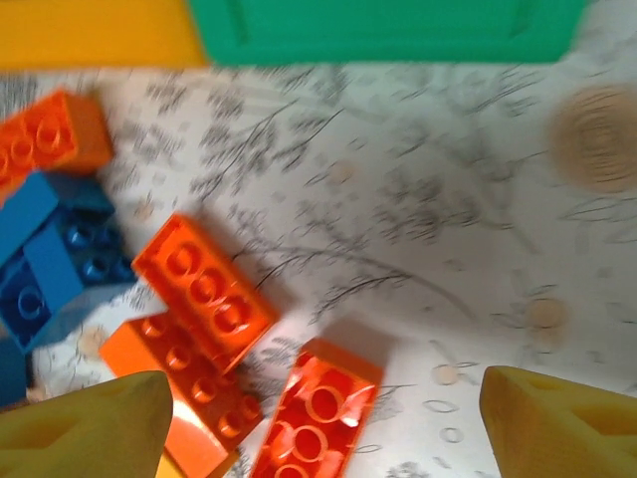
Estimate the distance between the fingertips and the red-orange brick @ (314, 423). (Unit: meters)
0.055 m.
